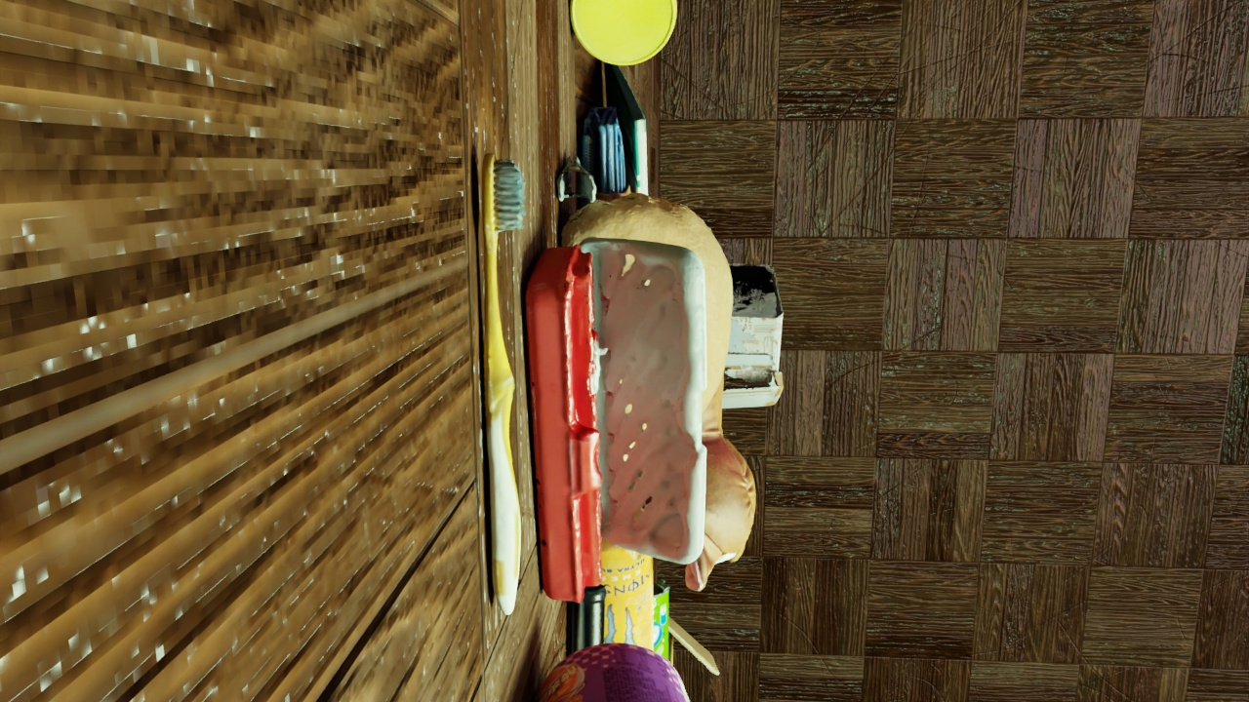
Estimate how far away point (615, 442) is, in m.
0.459
